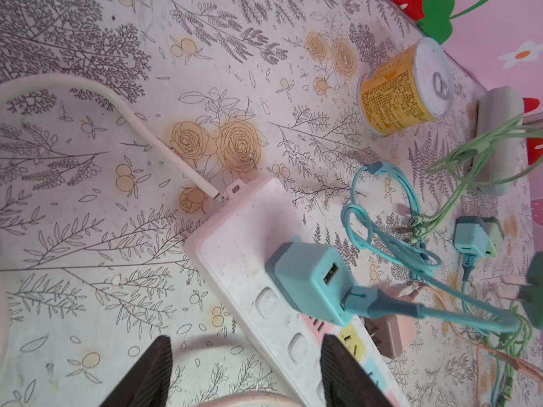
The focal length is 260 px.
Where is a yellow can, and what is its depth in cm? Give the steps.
Location: (405, 96)
Opposite edges: (387, 61), (426, 120)
Apparent size = √((426 − 387)² + (120 − 61)²) = 71 px
Physical size ≈ 6.8 cm
Depth = focal length × physical size ÷ apparent size = 260 × 6.8 ÷ 71 = 24.9 cm
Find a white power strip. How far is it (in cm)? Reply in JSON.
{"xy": [232, 245], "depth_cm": 16.2}
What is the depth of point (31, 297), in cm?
13.6
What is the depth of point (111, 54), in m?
0.17
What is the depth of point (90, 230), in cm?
15.1
